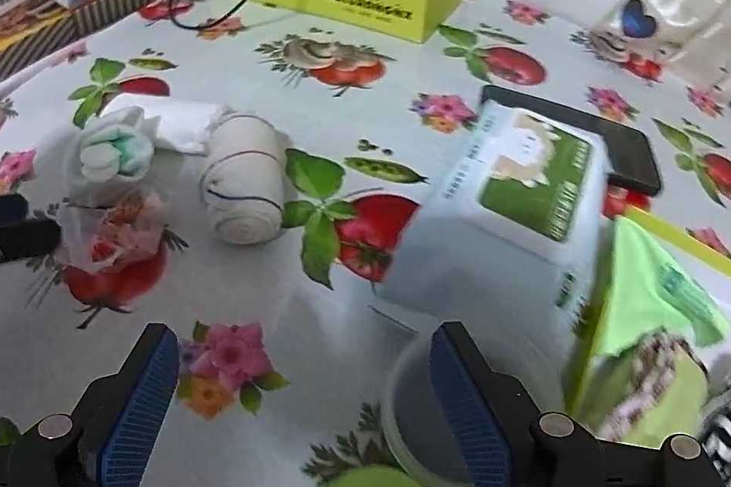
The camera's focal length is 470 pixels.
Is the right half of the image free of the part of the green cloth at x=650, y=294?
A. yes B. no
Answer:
B
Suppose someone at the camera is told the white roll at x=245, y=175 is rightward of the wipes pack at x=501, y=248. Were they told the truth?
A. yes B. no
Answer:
B
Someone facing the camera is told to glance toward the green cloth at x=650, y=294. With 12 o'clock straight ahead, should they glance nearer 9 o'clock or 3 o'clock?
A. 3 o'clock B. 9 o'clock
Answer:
B
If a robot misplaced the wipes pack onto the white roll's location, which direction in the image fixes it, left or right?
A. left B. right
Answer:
B
